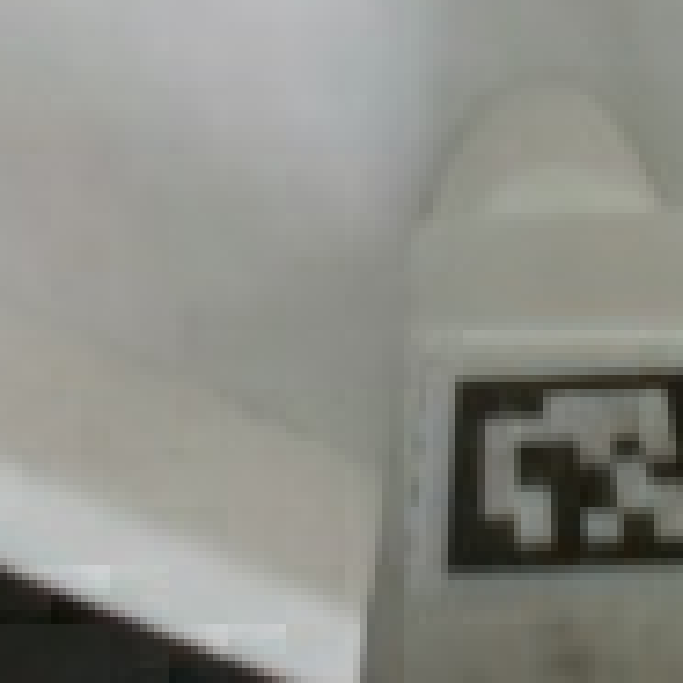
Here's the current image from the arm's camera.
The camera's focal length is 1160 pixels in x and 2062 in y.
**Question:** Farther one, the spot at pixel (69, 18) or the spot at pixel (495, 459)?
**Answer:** the spot at pixel (69, 18)

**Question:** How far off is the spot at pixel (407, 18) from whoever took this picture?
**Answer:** roughly 14.5 centimeters

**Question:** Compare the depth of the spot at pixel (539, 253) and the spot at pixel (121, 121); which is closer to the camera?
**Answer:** the spot at pixel (539, 253)

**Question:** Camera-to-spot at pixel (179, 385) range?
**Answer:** roughly 15.5 centimeters

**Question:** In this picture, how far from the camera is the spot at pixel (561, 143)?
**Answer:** roughly 13.5 centimeters

